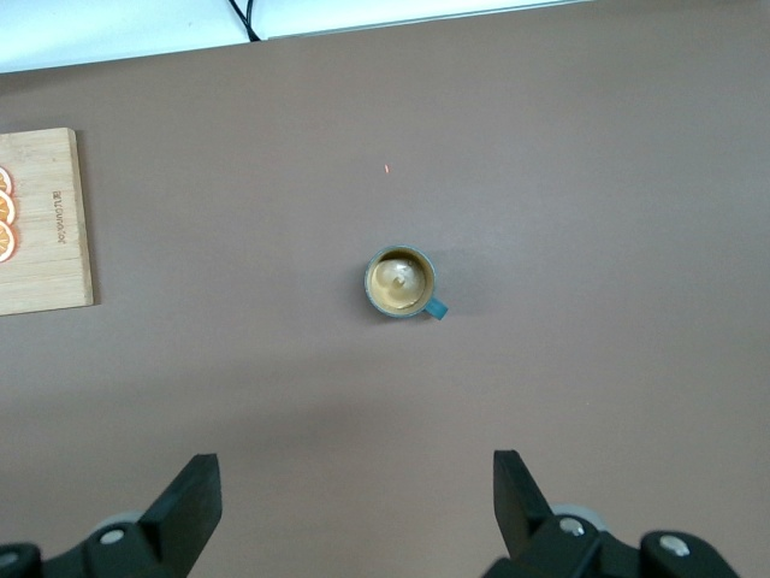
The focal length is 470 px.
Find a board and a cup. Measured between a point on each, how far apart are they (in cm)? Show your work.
Board: at (43, 241), depth ≈ 61.7 cm
Cup: at (400, 279), depth ≈ 62.6 cm
Difference across the image ≈ 47.9 cm
Depth difference = 62.6 − 61.7 = 0.9 cm
Distance = √(difference across the image² + depth difference²) = √(47.9² + 0.9²) = 47.9 cm
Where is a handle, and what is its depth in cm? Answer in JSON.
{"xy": [434, 307], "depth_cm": 61.0}
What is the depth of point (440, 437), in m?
0.633
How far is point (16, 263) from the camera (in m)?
0.616
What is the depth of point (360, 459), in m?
0.635
